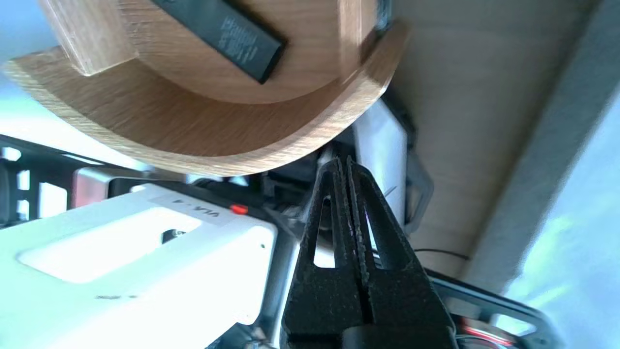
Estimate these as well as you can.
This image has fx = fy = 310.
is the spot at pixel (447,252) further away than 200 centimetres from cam No
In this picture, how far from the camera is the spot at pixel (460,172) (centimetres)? Roughly 78.7 centimetres
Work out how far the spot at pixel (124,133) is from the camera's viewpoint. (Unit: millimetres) Roughly 282 millimetres
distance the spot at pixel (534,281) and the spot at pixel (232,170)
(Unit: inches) Roughly 20.8 inches
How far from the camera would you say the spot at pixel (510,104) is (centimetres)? Roughly 66.9 centimetres
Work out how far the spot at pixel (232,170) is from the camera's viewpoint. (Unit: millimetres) Roughly 247 millimetres
